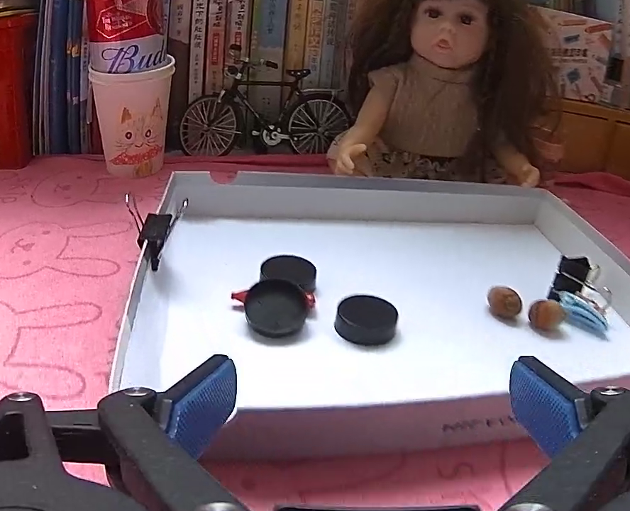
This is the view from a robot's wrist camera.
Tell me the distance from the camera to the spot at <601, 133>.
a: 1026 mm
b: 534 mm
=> b
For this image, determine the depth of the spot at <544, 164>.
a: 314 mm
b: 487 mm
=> b
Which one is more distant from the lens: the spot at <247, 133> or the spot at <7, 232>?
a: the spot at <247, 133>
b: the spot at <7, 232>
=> a
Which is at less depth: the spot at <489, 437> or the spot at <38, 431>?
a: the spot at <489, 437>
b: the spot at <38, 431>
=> b
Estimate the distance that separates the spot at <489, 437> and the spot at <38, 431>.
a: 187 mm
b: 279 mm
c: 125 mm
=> a
